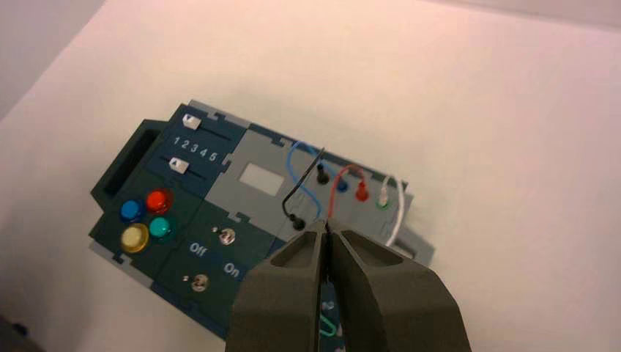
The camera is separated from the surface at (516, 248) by 14.0 in.
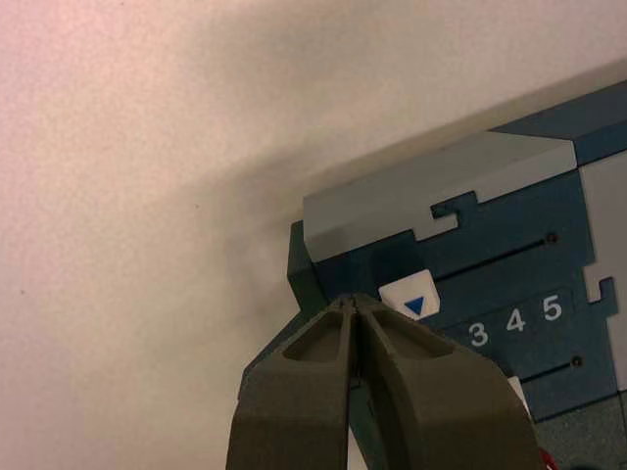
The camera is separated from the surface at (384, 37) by 8.2 in.
